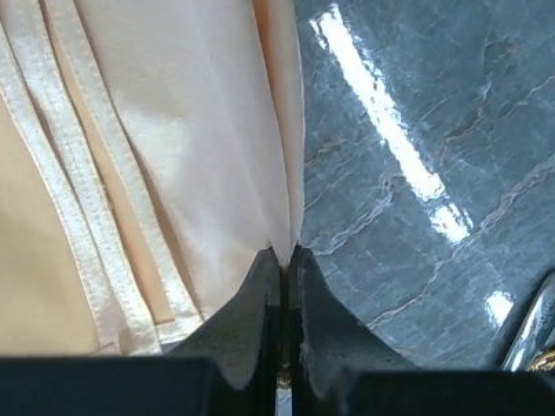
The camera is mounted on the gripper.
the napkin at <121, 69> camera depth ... 17.0 centimetres
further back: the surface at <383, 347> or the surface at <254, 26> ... the surface at <254, 26>
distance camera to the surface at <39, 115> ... 17.3 centimetres
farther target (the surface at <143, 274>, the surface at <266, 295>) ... the surface at <143, 274>
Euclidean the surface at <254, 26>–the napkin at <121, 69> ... 4.4 centimetres
